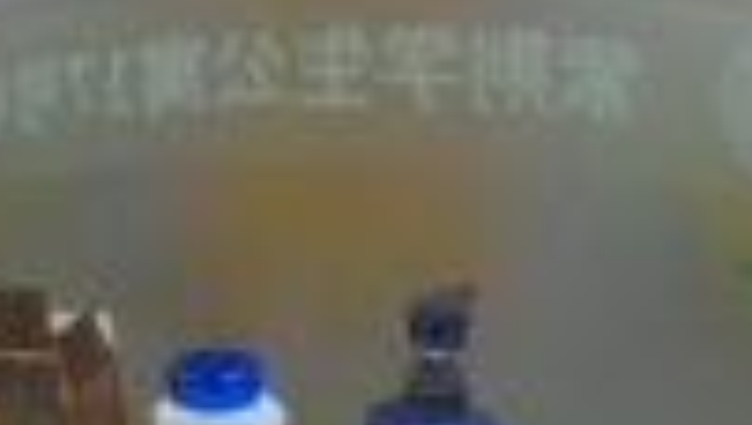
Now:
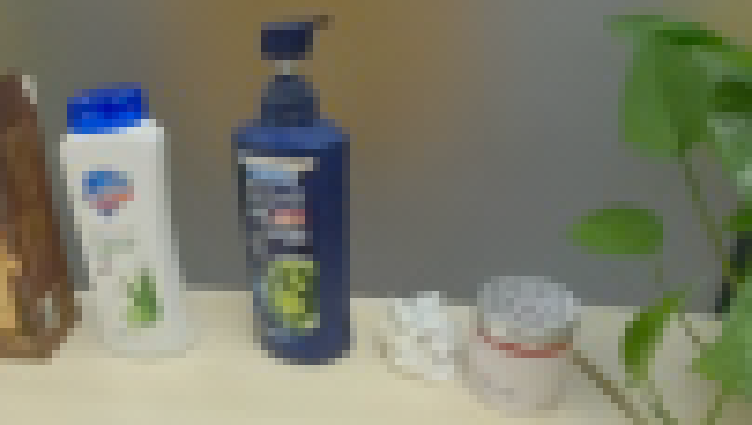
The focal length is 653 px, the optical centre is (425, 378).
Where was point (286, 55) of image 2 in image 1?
[441, 346]
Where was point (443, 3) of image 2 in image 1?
[557, 239]
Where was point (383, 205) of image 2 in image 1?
out of view
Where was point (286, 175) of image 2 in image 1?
out of view
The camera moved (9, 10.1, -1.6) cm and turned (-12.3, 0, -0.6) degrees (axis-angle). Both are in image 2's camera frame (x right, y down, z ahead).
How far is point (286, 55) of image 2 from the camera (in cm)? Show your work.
Match in image 1: (441, 346)
Lens distortion: too large to triangulate
Depth by eye ≈ 34.8 cm
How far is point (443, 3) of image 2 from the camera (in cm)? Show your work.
Match in image 1: (557, 239)
Lens distortion: too large to triangulate
Depth by eye ≈ 48.0 cm
